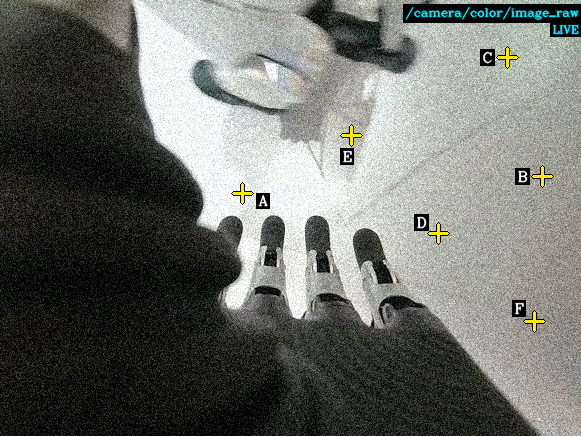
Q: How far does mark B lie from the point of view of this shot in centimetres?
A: approx. 53.0 cm
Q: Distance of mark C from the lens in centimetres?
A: approx. 50.0 cm
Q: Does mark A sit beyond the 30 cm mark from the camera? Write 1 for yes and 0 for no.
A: 1
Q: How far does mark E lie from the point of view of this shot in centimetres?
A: approx. 53.0 cm
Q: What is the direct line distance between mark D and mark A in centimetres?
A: approx. 41.4 cm
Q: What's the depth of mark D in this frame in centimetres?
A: approx. 55.5 cm
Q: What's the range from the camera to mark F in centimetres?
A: approx. 57.9 cm
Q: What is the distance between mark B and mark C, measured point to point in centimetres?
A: approx. 24.1 cm
